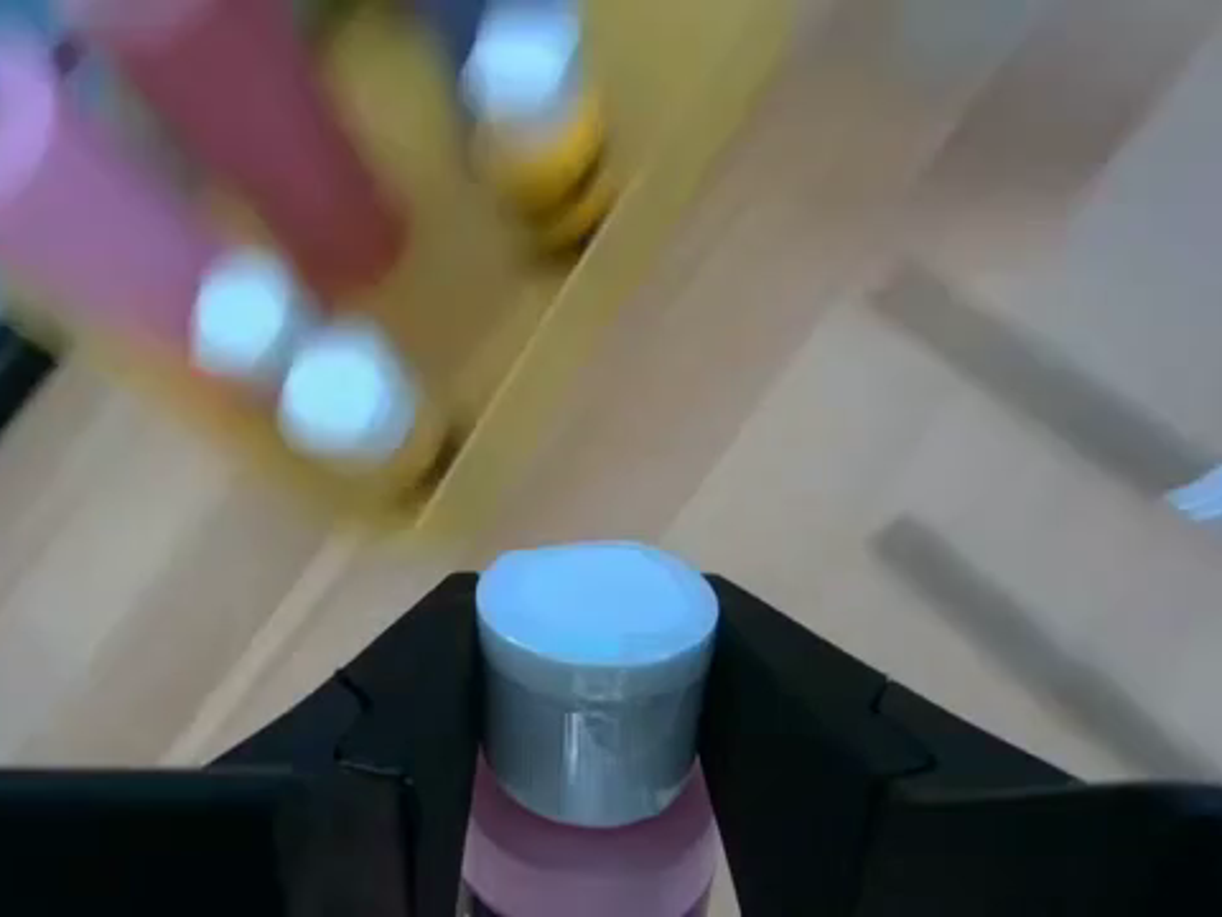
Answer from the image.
**Question:** To wedge a folded napkin into the gap between the white cap at pixel (255,309) and the pink paint bottle at pixel (6,177), which side of the pink paint bottle at pixel (6,177) should it go against, from the camera's view: left or right?
**Answer:** Right.

**Question:** Which thirds line could the pink paint bottle at pixel (6,177) reach without crossing the centre of the frame: left or right?
**Answer:** Left.

**Question:** To centre the white cap at pixel (255,309) in the photo, should the camera be panned right or left?
**Answer:** Left.

